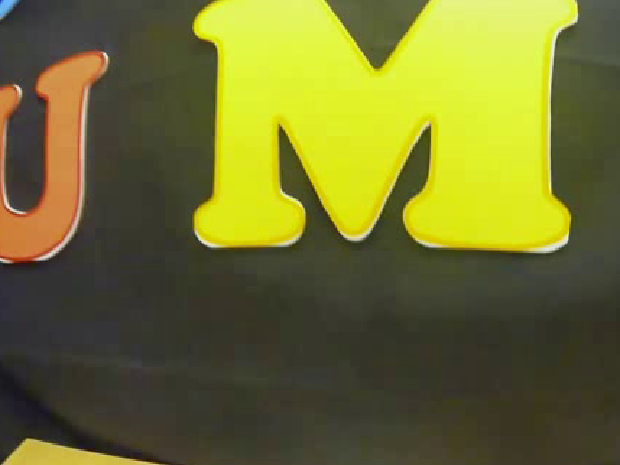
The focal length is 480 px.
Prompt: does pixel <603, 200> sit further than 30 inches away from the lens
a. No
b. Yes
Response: a.

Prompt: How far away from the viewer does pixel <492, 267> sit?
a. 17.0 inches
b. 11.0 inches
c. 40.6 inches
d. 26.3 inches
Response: a.

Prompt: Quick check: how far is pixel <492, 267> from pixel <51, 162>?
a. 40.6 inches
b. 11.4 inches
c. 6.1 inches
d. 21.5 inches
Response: d.

